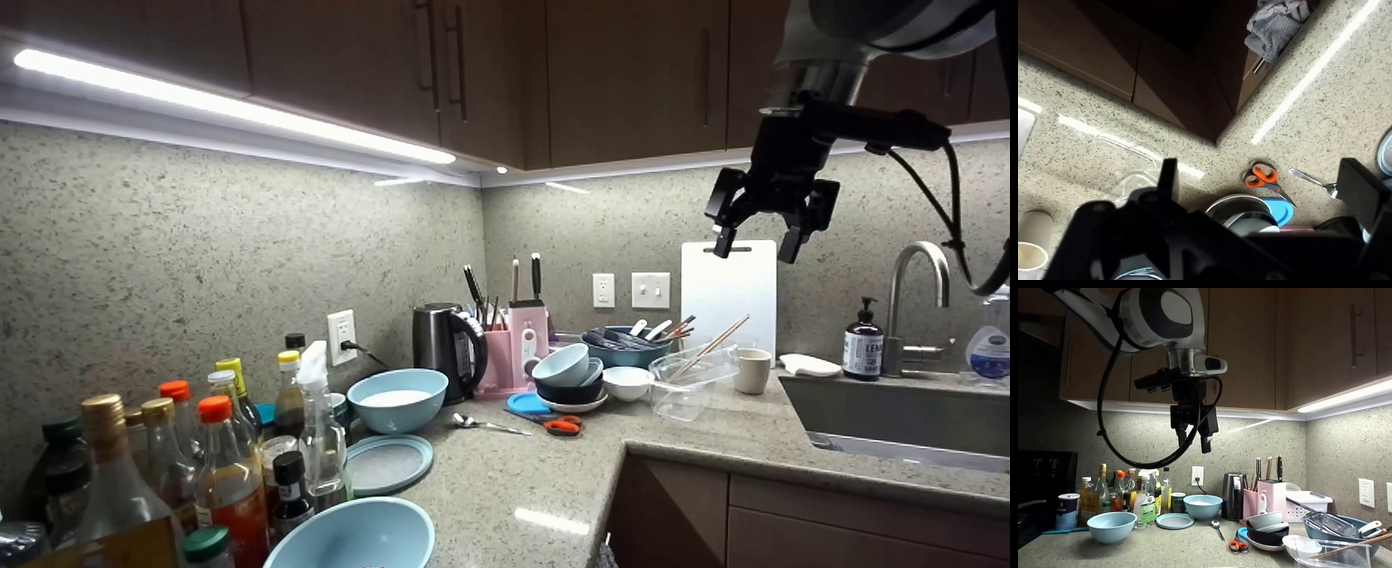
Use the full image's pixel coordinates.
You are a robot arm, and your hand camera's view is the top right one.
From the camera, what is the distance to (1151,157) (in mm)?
611

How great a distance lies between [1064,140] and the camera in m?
0.560

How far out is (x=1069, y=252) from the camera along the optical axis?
0.086 meters

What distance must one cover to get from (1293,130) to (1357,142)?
171 mm

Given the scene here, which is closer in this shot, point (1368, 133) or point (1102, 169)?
point (1102, 169)

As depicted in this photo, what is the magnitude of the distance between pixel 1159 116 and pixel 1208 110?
0.224m

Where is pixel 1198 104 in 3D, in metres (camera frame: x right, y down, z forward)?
(-0.019, -0.103, 0.841)

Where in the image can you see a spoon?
(1311, 178)

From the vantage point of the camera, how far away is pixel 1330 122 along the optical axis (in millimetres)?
627

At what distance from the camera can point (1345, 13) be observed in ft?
1.643

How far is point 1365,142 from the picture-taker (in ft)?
2.211

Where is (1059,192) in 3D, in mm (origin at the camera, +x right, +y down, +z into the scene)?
(-307, 111, 626)

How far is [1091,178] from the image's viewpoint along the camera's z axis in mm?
619

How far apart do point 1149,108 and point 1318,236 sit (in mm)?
569

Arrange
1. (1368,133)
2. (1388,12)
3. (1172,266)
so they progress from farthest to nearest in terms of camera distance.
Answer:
(1368,133)
(1388,12)
(1172,266)

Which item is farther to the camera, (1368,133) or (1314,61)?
(1368,133)

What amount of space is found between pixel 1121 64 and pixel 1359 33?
52.7 cm

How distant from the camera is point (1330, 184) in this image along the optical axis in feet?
2.405
